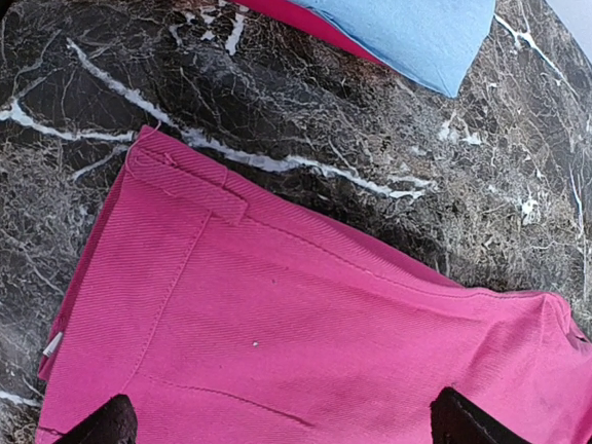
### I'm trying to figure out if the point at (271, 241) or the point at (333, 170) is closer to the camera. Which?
The point at (271, 241)

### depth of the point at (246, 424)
7.0 inches

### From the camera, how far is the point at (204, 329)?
6.6 inches

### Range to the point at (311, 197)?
7.5 inches

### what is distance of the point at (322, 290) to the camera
7.2 inches

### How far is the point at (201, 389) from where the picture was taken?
6.7 inches

